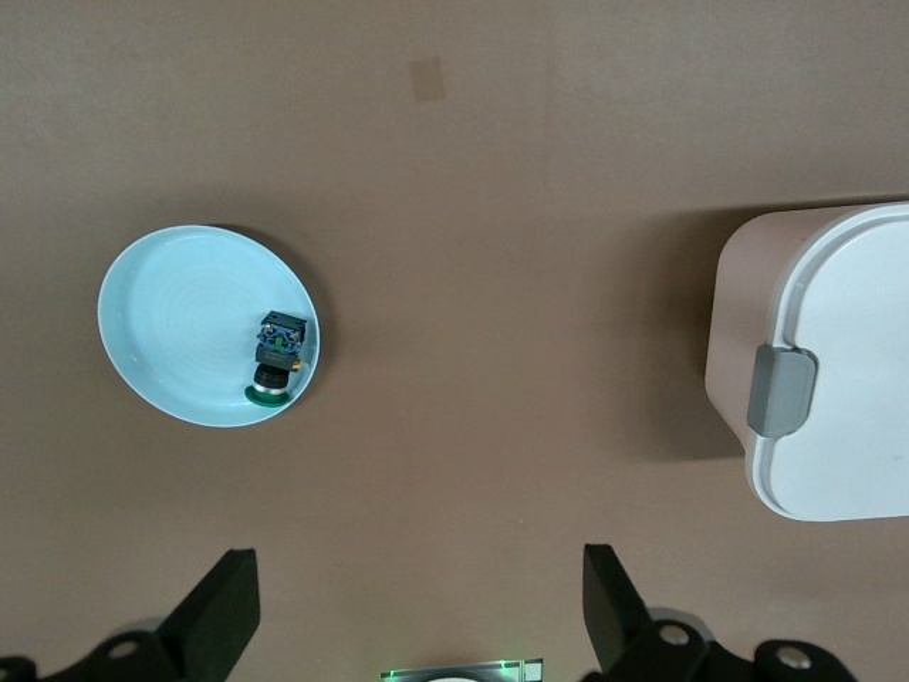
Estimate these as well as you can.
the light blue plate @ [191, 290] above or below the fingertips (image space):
Above.
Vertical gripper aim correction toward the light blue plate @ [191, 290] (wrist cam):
Up.
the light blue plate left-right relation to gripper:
Left.
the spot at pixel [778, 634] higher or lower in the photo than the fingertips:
Lower.
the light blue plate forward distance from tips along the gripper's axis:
31.8 centimeters.
